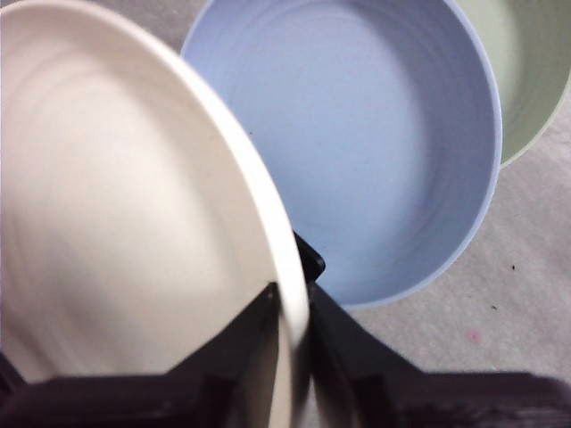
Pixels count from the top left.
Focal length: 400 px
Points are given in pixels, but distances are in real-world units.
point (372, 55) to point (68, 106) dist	15.1 cm
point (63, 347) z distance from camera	20.5 cm
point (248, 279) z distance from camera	15.0 cm
